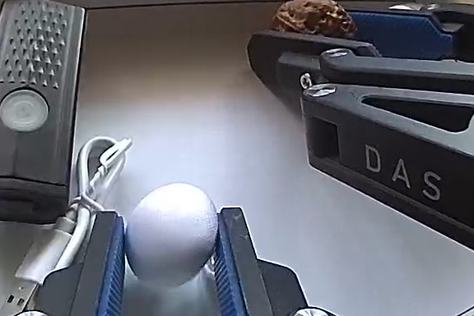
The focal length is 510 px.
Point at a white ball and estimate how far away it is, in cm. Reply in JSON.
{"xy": [174, 221], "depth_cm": 11.3}
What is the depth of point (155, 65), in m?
0.174
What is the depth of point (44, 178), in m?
0.116
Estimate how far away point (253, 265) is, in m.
0.097
